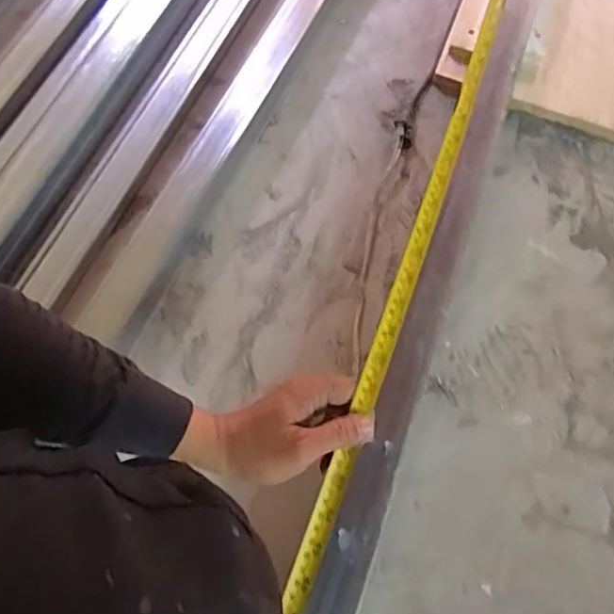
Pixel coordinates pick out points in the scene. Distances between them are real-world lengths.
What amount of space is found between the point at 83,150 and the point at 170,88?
0.461 ft

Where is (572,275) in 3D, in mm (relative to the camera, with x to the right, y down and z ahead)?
(330, -40, 671)

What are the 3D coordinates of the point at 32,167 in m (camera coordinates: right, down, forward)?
(-0.324, -0.170, 0.692)

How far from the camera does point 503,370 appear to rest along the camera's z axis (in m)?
0.640

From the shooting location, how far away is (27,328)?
0.406 metres

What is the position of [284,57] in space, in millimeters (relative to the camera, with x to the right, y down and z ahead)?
(-28, -331, 723)

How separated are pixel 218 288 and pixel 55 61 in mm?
380

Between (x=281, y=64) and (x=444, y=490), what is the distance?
555mm

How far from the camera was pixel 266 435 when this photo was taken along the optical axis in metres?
0.437

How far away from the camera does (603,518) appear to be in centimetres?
58.9

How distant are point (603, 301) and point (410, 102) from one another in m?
0.369

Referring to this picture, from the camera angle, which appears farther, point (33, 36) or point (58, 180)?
point (33, 36)

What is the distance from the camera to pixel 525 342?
0.650 m

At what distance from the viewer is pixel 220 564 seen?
0.783ft

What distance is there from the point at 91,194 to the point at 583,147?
645 mm

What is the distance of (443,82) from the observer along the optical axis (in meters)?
0.753

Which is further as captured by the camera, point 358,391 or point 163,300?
point 163,300

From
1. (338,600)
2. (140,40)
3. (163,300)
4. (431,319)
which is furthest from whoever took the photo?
(140,40)

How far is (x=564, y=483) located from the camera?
23.50 inches

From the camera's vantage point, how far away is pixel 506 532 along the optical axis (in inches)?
23.06

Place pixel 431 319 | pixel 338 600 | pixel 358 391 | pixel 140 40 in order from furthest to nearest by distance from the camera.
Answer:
pixel 140 40 → pixel 431 319 → pixel 338 600 → pixel 358 391

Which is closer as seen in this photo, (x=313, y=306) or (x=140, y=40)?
(x=313, y=306)

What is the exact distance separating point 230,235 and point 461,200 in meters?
0.285
